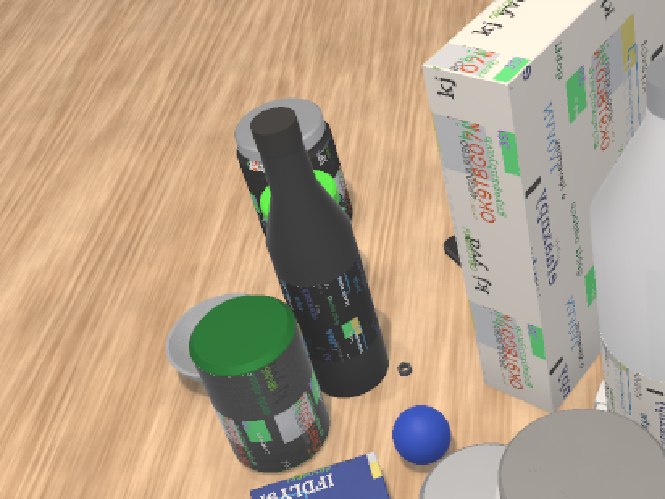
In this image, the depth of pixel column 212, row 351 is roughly 68 centimetres.
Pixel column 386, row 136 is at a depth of 101 centimetres.
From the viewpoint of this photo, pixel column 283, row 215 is 67 centimetres away.
